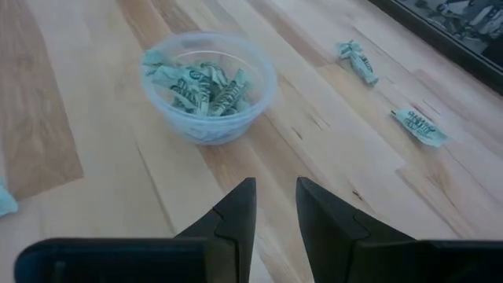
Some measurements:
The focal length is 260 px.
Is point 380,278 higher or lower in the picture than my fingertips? lower
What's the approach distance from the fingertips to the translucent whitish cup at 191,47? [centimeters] 14.9
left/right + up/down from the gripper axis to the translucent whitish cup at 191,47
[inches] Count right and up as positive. (-2.6, 2.2)
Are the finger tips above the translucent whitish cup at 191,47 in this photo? no
